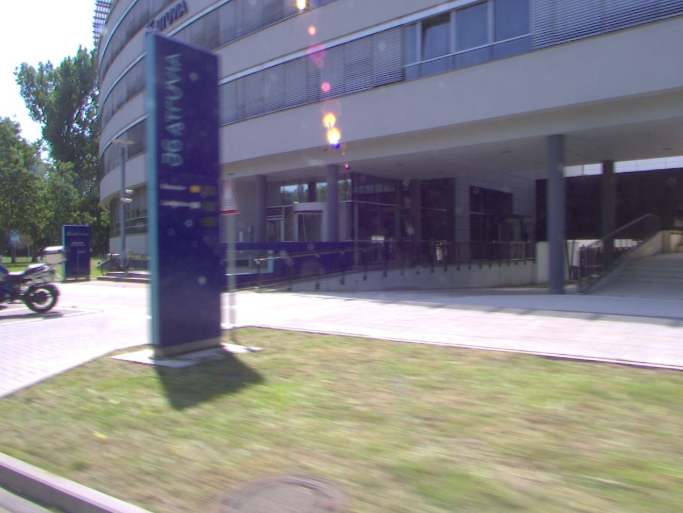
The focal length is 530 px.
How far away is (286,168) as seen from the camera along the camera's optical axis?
21.1m

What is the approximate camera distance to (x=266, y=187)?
22680 millimetres

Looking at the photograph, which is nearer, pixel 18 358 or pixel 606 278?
pixel 18 358

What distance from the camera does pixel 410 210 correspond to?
24708mm

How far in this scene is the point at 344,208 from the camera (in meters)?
21.7

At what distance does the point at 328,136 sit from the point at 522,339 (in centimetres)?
1291

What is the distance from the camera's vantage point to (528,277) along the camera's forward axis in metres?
29.4

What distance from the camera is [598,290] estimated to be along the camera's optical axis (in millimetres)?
14347

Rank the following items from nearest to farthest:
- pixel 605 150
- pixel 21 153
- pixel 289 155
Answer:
pixel 605 150 < pixel 289 155 < pixel 21 153

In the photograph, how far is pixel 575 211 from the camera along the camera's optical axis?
32211 millimetres

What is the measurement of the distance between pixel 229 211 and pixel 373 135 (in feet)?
33.5

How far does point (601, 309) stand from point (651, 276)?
8.38 metres

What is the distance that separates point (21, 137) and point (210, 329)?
43.0 m

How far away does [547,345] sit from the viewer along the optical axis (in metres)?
6.74

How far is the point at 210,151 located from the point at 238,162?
15591 millimetres

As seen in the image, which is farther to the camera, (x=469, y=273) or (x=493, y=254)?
(x=493, y=254)

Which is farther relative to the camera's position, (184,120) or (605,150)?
(605,150)

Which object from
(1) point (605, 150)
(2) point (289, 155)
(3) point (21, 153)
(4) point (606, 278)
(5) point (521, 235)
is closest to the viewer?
(4) point (606, 278)

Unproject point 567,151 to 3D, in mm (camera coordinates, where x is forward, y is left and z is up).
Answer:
(16724, -7333, 3277)

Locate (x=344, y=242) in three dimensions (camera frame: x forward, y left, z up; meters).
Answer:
(19.32, -0.14, 0.49)

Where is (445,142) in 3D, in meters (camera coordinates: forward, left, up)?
(16.38, -3.28, 3.44)

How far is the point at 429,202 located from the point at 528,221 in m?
8.64

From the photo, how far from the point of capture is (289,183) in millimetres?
24942
